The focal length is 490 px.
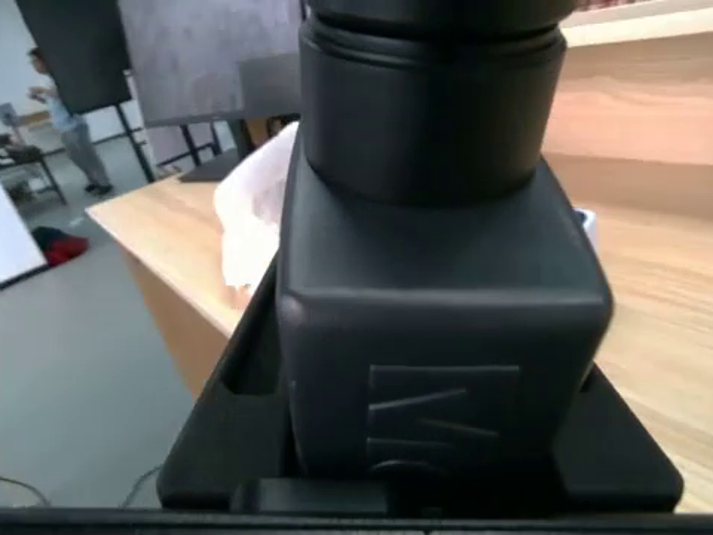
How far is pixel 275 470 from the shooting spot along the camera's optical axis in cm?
6.7

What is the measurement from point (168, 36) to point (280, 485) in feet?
3.81

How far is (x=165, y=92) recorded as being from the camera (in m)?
1.09

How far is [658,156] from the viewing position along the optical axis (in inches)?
22.79

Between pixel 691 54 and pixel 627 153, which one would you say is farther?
pixel 627 153

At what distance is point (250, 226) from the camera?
55.2cm

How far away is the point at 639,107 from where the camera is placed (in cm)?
56.9

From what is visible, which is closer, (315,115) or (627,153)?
(315,115)

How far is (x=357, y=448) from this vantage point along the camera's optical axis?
6.7 cm

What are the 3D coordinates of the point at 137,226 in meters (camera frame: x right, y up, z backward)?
(-0.385, 0.072, -0.848)

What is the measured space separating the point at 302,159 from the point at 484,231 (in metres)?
0.03

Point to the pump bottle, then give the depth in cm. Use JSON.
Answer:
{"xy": [440, 297], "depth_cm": 5.3}

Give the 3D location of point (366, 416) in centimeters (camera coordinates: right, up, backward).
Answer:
(0.1, -1.9, -6.2)

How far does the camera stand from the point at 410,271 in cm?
5.5

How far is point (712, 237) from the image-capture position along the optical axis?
1.374ft

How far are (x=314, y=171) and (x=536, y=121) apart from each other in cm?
3.1

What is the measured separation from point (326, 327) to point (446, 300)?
0.044 ft

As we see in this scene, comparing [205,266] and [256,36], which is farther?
[256,36]
